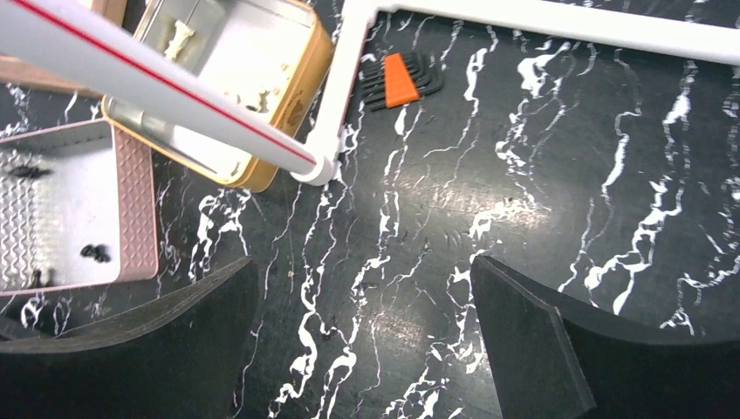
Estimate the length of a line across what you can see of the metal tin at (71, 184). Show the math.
Real size ~ 18.4 cm
Edge pixels: (67, 124), (80, 285)
Apparent size = sqrt((80 - 67)**2 + (285 - 124)**2) = 162 px
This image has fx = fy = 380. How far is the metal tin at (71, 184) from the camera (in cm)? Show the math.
Distance = focal length * real size / apparent size = 380 * 18.4 / 162 = 43.2 cm
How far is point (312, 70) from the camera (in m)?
0.366
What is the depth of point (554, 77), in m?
0.348
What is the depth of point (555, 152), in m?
0.344
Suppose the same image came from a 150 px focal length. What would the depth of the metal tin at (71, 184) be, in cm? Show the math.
Distance = focal length * real size / apparent size = 150 * 18.4 / 162 = 17.0 cm
